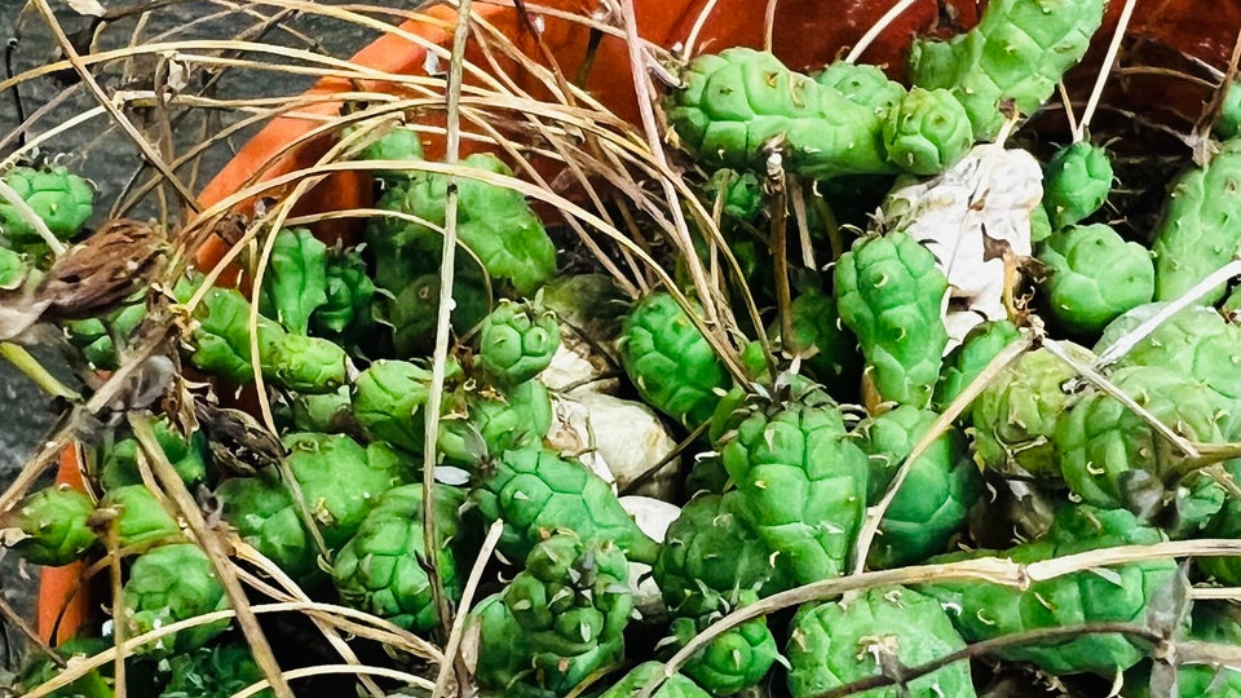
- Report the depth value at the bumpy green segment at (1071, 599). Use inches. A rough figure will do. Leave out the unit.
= 8
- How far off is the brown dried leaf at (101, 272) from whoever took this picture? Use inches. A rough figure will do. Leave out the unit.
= 7
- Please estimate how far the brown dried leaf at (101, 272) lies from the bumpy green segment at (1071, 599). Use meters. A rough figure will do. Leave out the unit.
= 0.08
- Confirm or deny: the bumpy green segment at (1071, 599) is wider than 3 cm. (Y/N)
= N
